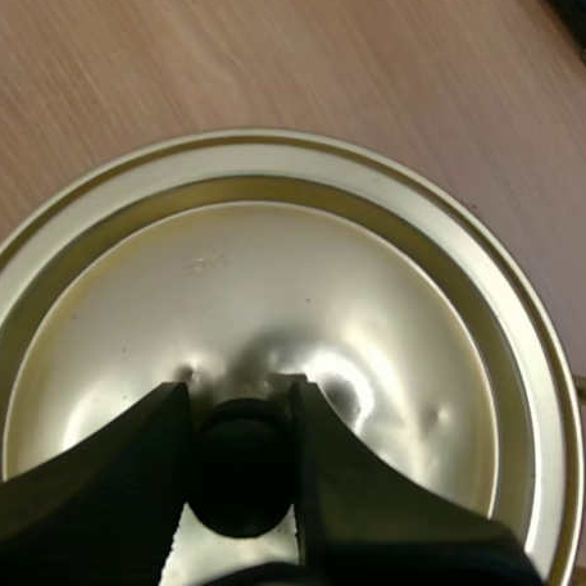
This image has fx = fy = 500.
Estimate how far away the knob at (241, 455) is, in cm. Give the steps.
Physical size ≈ 3.0 cm
Edges: (241, 399), (241, 537)
Size in the image = 537 - 399 = 138 px
Depth = focal length × physical size / size in the image = 500 × 3.0 / 138 = 10.9 cm
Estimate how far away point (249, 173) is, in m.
0.138
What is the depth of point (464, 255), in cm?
13.7
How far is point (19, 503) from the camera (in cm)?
6.5
